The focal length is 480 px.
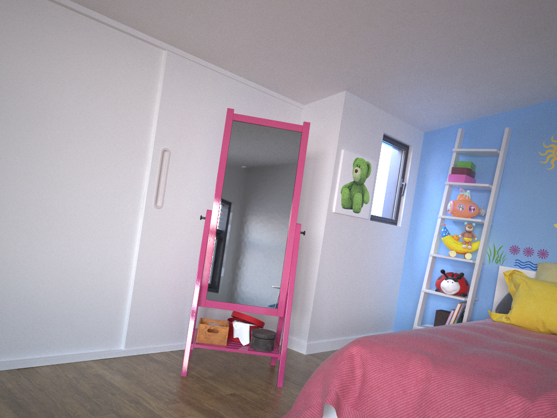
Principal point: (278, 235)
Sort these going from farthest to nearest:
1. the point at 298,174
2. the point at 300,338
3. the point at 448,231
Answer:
the point at 448,231 → the point at 300,338 → the point at 298,174

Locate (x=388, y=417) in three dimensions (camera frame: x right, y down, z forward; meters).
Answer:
(0.42, 0.69, 1.82)

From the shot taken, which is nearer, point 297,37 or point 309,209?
point 297,37

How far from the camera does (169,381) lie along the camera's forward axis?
2437 mm

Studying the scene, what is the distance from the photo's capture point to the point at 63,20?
228cm

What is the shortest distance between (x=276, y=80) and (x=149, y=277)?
4.88ft

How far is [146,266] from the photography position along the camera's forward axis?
9.05ft

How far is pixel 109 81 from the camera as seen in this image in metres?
2.48

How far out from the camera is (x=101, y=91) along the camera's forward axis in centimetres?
246

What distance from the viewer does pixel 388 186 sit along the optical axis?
13.1ft

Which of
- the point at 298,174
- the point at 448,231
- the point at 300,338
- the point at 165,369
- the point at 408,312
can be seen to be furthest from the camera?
the point at 408,312

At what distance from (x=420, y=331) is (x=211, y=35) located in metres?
1.88

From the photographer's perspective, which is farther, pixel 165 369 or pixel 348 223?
pixel 348 223

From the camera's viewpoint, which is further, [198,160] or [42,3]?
[198,160]

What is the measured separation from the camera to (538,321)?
2.85 meters

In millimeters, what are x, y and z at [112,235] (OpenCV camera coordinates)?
(-896, 2, 2606)

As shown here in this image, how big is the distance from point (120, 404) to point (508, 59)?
9.40 ft

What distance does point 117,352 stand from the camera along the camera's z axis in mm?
2682

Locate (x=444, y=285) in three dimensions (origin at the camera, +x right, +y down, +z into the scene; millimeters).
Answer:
(1231, 371, 3579)

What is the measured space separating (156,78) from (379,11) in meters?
1.23

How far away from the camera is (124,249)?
2.67 m

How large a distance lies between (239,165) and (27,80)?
3.69 feet

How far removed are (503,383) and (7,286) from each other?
2158mm
